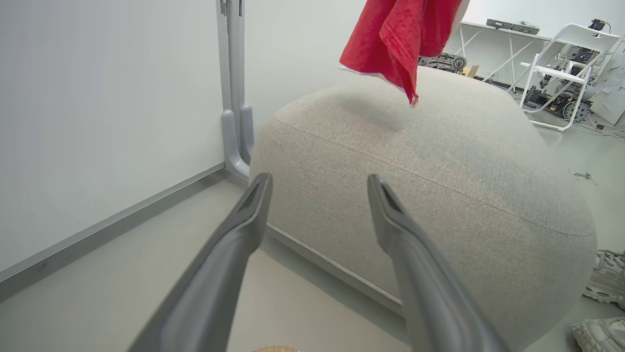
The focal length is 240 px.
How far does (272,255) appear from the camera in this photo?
556mm

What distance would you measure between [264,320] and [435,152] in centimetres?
41.9

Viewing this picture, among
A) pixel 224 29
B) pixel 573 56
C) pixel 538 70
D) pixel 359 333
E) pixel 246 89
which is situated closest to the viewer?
pixel 359 333

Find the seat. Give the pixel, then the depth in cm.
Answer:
(414, 170), 33.0 cm

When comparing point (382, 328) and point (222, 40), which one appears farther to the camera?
point (222, 40)

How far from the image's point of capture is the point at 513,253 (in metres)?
0.28

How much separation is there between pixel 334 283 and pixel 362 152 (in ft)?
1.05

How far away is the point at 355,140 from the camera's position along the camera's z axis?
370mm

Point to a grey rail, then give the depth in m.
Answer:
(234, 98), 0.656 m

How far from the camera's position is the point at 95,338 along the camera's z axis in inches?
14.36

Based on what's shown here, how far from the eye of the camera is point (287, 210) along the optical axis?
436 millimetres

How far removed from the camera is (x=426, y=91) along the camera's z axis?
0.59m

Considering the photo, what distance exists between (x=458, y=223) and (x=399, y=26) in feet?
0.92

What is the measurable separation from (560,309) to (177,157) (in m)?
0.74

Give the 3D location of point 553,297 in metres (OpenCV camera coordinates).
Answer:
(0.300, 0.163, 0.279)

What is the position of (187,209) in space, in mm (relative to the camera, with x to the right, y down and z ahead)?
(-340, 113, 631)

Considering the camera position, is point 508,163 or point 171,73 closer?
point 508,163

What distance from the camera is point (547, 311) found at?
287 mm

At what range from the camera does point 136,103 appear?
0.45 m
